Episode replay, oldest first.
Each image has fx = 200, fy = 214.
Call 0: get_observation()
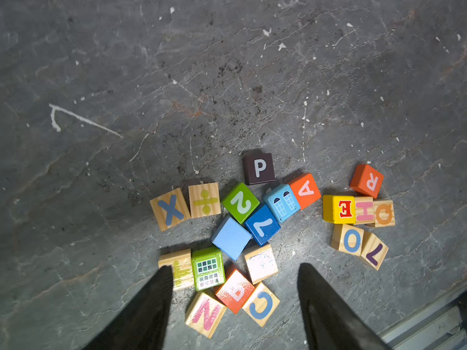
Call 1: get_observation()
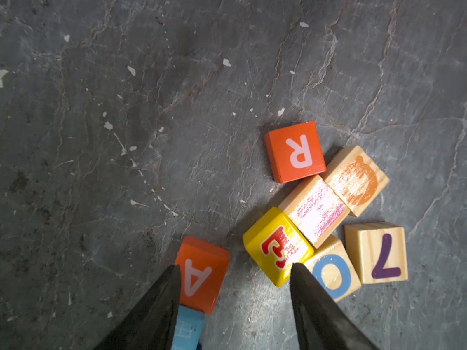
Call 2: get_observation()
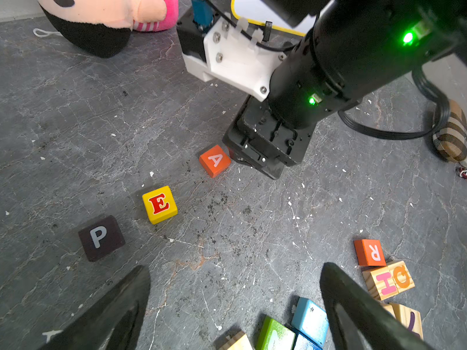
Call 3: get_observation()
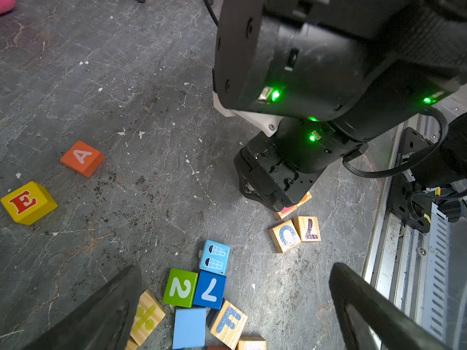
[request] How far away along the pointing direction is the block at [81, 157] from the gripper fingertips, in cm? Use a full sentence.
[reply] Ignoring sideways offset, the block at [81, 157] is ahead of the fingertips along the gripper's pointing direction by 14.4 centimeters.
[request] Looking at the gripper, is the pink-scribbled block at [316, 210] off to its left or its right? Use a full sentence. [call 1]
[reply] The pink-scribbled block at [316, 210] lies to the gripper's right.
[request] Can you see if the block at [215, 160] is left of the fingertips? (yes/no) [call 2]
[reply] yes
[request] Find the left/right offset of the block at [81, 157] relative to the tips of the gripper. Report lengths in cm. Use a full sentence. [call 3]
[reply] For the fingers to line up with the block at [81, 157], the hand should shift 17.8 centimeters left.
